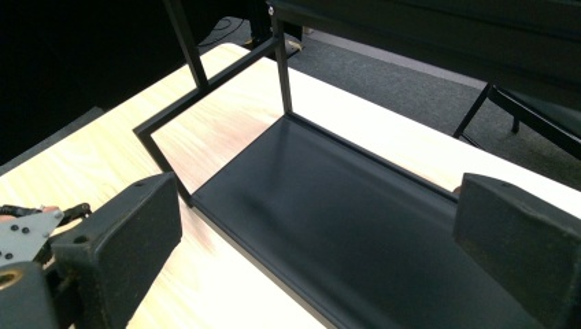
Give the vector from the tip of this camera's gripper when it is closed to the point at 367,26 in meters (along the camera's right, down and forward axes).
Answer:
(0.059, -0.127, 0.148)

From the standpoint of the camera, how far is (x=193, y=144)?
44.2 centimetres

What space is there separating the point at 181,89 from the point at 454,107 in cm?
134.5

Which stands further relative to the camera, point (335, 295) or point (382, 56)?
point (382, 56)

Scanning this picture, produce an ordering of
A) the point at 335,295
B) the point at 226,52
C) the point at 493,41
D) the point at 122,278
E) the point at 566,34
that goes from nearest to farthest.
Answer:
1. the point at 122,278
2. the point at 566,34
3. the point at 493,41
4. the point at 335,295
5. the point at 226,52

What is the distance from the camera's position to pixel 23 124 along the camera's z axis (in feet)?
3.66

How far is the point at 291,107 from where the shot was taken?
43.7 centimetres

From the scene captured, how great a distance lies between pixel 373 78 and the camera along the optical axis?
1624mm

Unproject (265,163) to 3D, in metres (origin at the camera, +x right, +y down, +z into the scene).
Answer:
(-0.032, 0.000, 0.390)

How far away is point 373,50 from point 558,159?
3.519 ft

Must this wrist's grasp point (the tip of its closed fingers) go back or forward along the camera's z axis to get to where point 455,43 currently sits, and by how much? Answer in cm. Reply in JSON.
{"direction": "forward", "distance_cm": 10.6}

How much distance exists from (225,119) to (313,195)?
20.6 centimetres

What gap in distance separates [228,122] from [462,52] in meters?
0.34

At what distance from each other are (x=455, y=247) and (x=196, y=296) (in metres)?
0.27

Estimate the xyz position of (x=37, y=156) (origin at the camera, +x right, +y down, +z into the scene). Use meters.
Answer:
(-0.389, -0.011, 0.456)

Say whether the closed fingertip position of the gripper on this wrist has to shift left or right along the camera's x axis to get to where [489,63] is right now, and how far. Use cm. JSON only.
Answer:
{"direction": "right", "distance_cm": 13.3}

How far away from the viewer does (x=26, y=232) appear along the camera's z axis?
8.98 inches

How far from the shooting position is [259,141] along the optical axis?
41.6 cm

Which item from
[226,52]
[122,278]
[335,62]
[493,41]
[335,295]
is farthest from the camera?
[335,62]

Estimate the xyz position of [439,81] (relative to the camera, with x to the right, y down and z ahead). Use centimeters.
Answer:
(78.9, -43.7, 157.0)

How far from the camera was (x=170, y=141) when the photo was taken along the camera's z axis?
0.45 metres

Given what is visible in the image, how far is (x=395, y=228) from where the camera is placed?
1.043 ft

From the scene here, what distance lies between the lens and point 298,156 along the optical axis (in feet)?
1.29

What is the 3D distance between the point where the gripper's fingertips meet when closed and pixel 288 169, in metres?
0.27

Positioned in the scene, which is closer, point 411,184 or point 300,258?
point 300,258

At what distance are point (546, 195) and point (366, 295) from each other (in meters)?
0.24

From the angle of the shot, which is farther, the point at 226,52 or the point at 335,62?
the point at 335,62
